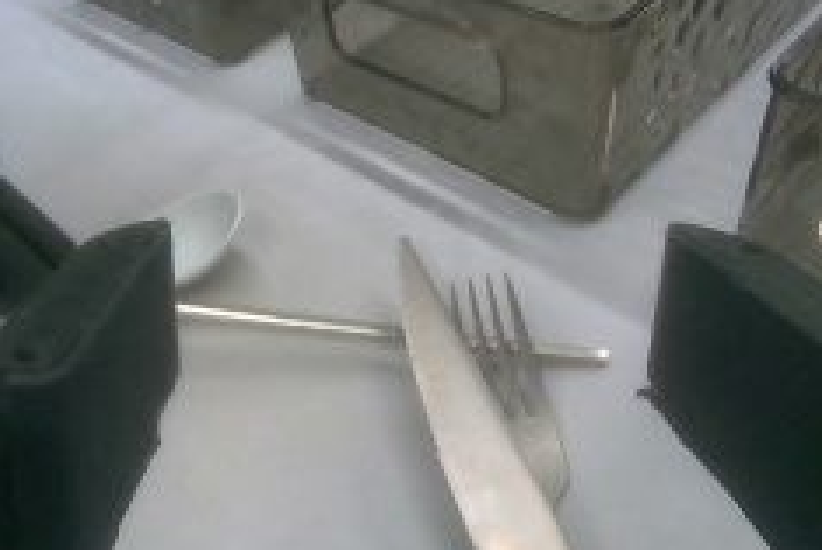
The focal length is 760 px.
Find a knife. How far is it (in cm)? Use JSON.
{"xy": [508, 516], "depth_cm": 17.4}
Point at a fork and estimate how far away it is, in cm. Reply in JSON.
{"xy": [508, 362], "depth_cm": 22.4}
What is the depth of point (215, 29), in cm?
36.2
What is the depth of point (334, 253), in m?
0.269
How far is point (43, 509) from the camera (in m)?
0.067
